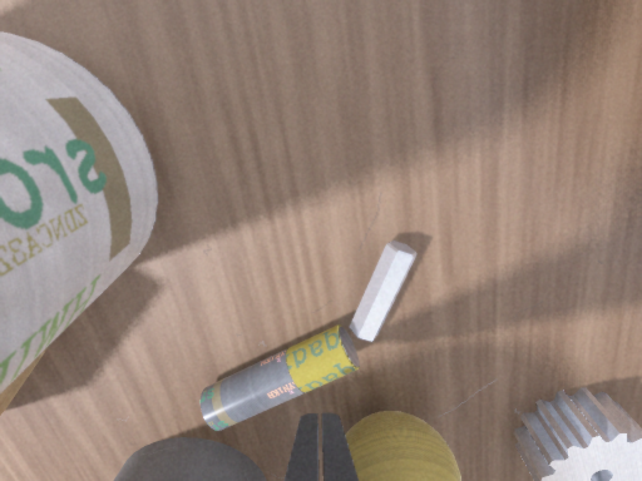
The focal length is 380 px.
Question: Could you work out the distance between the spot at pixel (261, 163) and the battery seen at (280, 378) (millimetres)? A rough figure will do. Format: JSON
Answer: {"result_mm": 63}

Question: I'd like the distance from the camera to the battery seen at (280, 378). (in millimetres) A rough figure will do. Format: JSON
Answer: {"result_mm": 113}

Question: Quick one: depth of the gear seen at (581, 440) (millimetres)? A rough figure will do. Format: JSON
Answer: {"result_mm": 120}

